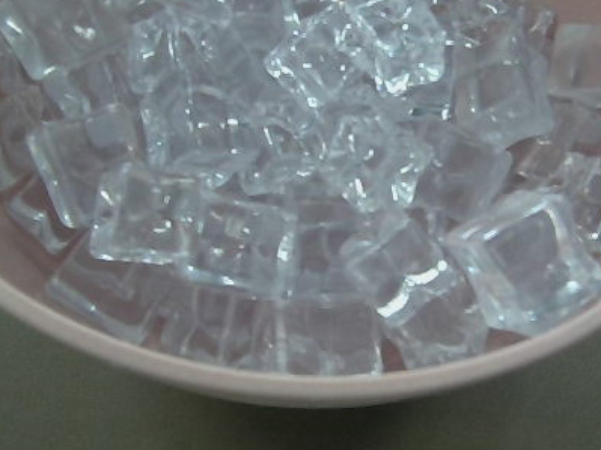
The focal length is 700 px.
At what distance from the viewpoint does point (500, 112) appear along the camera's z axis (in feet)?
0.61

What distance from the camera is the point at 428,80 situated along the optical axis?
0.652 ft

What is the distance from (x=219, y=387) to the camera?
0.11 metres

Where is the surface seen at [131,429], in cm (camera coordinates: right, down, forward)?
(-4.7, 5.8, 20.4)

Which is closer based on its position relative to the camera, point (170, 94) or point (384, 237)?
point (384, 237)

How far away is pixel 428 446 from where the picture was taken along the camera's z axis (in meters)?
0.20

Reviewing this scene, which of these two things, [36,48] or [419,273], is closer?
[419,273]

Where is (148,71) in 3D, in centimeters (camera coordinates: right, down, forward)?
(-4.3, -4.4, 20.3)

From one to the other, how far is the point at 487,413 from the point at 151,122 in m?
0.13

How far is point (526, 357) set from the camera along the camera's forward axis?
0.12 meters

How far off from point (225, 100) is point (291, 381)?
0.375ft

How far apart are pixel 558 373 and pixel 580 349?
0.01m

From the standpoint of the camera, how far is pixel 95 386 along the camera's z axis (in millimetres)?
210

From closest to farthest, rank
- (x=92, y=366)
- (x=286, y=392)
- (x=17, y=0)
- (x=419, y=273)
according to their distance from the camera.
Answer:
(x=286, y=392) → (x=419, y=273) → (x=17, y=0) → (x=92, y=366)

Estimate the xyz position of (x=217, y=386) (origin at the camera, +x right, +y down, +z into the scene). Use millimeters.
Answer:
(-13, 25, 112)

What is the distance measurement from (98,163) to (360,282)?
0.08 meters

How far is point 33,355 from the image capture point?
8.39 inches

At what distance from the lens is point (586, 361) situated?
21.7cm

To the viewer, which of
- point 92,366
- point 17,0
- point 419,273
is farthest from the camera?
point 92,366

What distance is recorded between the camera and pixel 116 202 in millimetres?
175

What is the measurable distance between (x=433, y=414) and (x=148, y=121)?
11.9cm
